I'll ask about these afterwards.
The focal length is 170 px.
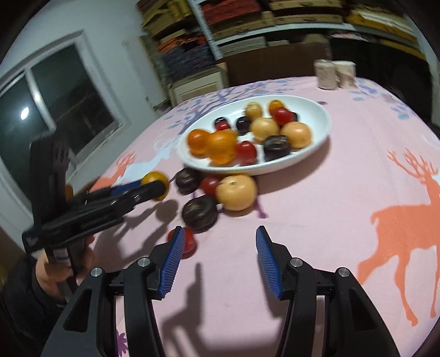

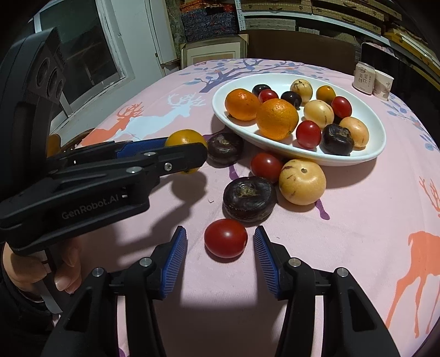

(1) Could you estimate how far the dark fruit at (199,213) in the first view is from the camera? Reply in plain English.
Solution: Seen from the camera, the dark fruit at (199,213) in the first view lies at a depth of 174 mm.
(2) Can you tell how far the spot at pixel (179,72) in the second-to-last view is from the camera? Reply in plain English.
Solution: Looking through the camera, the spot at pixel (179,72) in the second-to-last view is about 1423 mm away.
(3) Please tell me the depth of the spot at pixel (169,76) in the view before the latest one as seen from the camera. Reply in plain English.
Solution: Judging by eye, the spot at pixel (169,76) in the view before the latest one is 1486 mm from the camera.
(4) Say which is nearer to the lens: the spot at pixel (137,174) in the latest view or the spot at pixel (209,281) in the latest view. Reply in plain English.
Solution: Between the spot at pixel (137,174) in the latest view and the spot at pixel (209,281) in the latest view, the one more in the foreground is the spot at pixel (137,174) in the latest view.
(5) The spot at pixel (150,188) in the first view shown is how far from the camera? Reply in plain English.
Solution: The spot at pixel (150,188) in the first view shown lies at roughly 168 mm from the camera.
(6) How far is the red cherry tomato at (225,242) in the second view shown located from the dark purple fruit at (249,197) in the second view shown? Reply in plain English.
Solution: A straight line from the red cherry tomato at (225,242) in the second view shown to the dark purple fruit at (249,197) in the second view shown would be 40 mm long.
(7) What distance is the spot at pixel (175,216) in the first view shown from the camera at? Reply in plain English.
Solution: The depth of the spot at pixel (175,216) in the first view shown is 214 mm.
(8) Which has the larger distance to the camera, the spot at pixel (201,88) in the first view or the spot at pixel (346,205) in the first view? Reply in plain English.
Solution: Of the spot at pixel (201,88) in the first view and the spot at pixel (346,205) in the first view, the more distant from the viewpoint is the spot at pixel (201,88) in the first view.
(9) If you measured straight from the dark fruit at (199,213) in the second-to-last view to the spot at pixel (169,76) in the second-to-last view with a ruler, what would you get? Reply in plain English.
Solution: The segment joining the dark fruit at (199,213) in the second-to-last view and the spot at pixel (169,76) in the second-to-last view has a length of 1874 mm.
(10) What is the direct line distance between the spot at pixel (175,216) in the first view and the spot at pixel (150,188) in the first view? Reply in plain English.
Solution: Straight-line distance, the spot at pixel (175,216) in the first view to the spot at pixel (150,188) in the first view: 61 mm.
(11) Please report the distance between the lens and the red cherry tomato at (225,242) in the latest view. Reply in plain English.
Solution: The depth of the red cherry tomato at (225,242) in the latest view is 106 mm.
